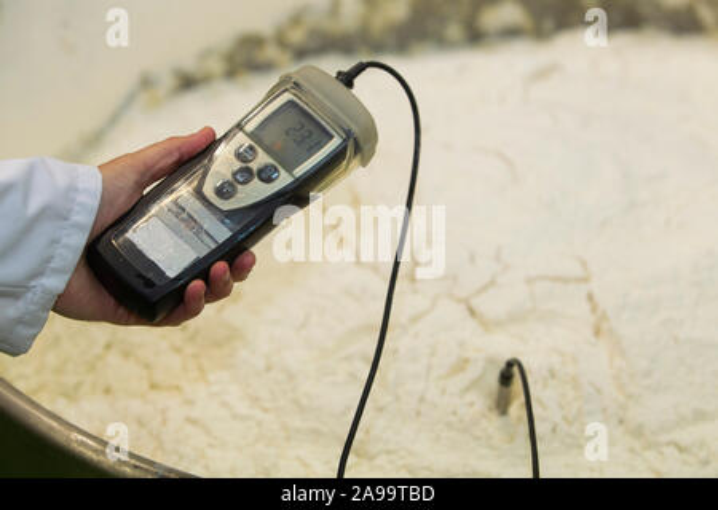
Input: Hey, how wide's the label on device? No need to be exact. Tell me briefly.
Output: Roughly 4 cm.
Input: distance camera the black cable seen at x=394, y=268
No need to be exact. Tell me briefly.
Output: Depth: 77 cm.
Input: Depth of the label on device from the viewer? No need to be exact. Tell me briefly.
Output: Estimated at 72 cm.
